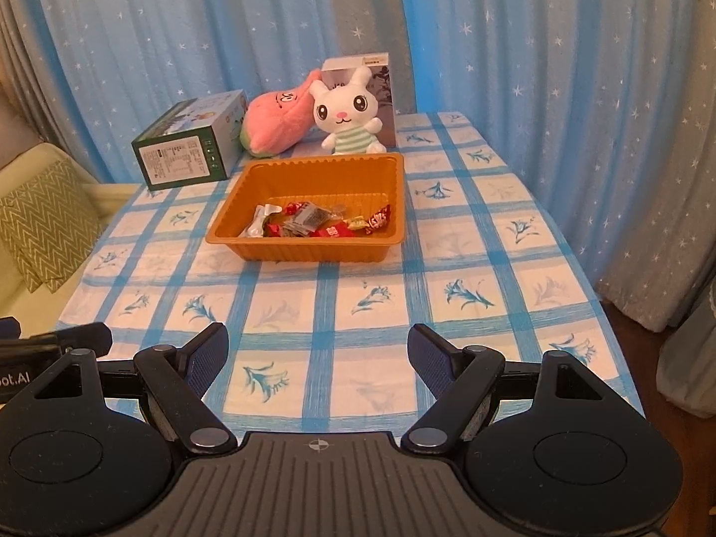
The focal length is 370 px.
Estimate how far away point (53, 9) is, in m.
0.96
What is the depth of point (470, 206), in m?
0.57
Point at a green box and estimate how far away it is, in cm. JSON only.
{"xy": [193, 144], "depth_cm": 73.2}
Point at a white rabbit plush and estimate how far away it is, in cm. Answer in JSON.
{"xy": [345, 110], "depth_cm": 65.7}
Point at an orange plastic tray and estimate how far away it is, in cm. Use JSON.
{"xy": [362, 182], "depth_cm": 62.9}
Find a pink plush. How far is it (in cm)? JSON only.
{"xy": [278, 119], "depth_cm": 76.1}
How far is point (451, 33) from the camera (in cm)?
77.8
